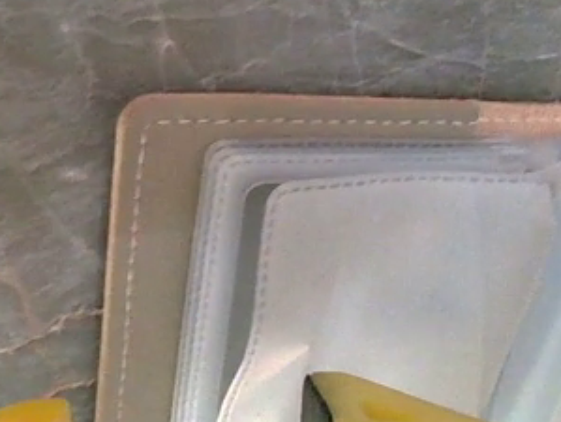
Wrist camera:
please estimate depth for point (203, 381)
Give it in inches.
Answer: Somewhere near 5.3 in.
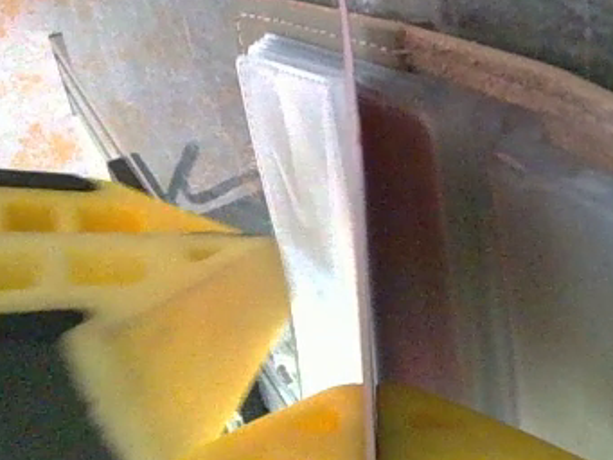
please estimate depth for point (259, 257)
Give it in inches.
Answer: Somewhere near 4.5 in.
